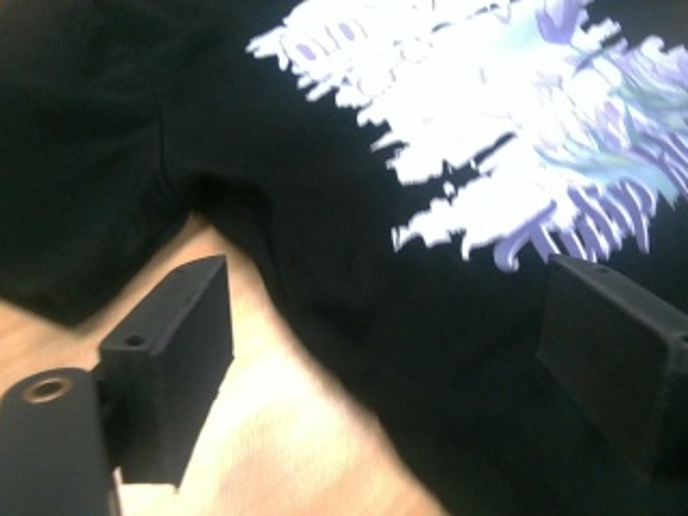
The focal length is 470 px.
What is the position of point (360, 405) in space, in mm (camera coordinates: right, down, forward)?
(5, 48, 153)

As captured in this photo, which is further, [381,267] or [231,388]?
[381,267]

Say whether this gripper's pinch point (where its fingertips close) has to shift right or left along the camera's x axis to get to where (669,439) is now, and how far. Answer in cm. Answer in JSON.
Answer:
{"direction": "right", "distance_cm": 4.1}

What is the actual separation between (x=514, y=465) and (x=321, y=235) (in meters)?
0.101

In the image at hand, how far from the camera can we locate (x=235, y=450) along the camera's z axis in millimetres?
141

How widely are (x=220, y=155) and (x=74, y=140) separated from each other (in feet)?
0.195

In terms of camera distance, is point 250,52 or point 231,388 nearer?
point 231,388

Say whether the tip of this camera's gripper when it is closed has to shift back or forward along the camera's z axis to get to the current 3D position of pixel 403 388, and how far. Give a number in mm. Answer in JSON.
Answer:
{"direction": "forward", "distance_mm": 39}

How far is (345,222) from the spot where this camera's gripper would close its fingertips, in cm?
7.1

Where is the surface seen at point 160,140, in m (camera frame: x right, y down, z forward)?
(-0.076, -0.048, 0.191)

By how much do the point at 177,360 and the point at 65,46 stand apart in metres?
0.205

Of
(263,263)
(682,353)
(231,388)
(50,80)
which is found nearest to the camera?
(682,353)

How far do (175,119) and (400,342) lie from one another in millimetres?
133

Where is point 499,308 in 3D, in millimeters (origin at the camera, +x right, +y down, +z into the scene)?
(55, 18, 167)

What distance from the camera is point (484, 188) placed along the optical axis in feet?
0.649

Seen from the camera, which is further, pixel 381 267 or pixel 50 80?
pixel 50 80

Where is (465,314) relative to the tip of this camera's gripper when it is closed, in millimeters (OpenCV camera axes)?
(35, 13, 53)

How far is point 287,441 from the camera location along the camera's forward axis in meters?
0.144

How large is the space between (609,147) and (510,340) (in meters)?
0.121

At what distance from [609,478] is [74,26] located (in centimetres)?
28.0

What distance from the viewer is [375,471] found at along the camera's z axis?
143mm

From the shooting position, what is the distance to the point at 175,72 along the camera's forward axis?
212 mm

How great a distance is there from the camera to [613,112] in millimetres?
236

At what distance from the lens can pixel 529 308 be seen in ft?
0.553

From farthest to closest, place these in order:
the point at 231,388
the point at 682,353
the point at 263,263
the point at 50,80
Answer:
the point at 50,80 > the point at 263,263 > the point at 231,388 > the point at 682,353

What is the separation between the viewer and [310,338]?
0.161 metres

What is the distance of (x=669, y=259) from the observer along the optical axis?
19.3 cm
